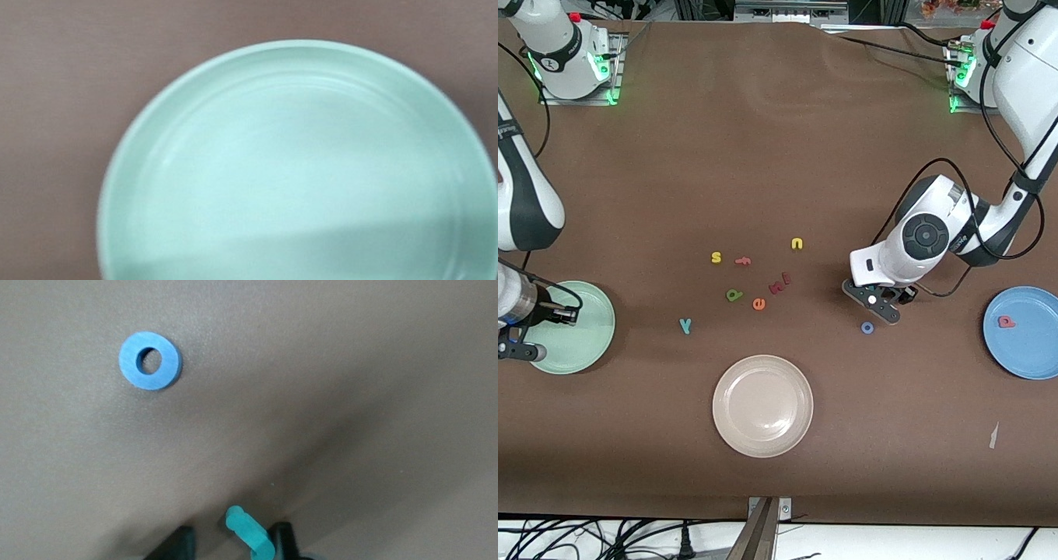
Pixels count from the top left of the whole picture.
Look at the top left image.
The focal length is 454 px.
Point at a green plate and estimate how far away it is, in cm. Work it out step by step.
Position in the image: (337, 169)
Opposite edges: (103, 278), (492, 166)
Size in the image = sqrt((492 - 103)^2 + (278 - 166)^2) = 405 px
True size ≈ 19.8 cm
Distance from the camera = focal length * true size / size in the image = 454 * 19.8 / 405 = 22.2 cm
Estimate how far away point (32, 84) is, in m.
0.239
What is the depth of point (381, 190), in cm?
23.7
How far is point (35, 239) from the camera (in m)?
0.256
